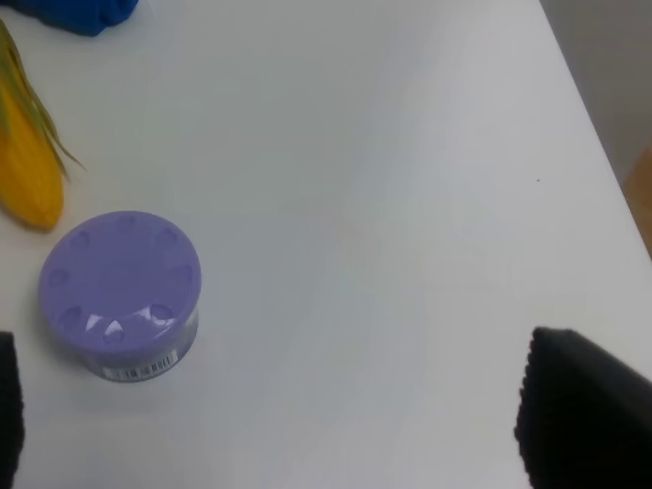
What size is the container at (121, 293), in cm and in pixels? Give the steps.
Physical span ≈ 8.8 cm
Opposite edges: (120, 211), (120, 381)
Span in pixels = 381 - 211 = 170 px
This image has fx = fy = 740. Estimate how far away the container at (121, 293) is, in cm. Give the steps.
Distance from the camera = focal length × physical span / span in pixels = 740 × 8.8 / 170 = 38.3 cm
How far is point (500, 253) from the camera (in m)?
0.441
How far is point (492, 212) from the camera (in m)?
0.460
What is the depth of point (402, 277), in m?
0.433
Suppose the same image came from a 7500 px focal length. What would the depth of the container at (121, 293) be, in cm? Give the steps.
Distance from the camera = focal length × physical span / span in pixels = 7500 × 8.8 / 170 = 388.2 cm
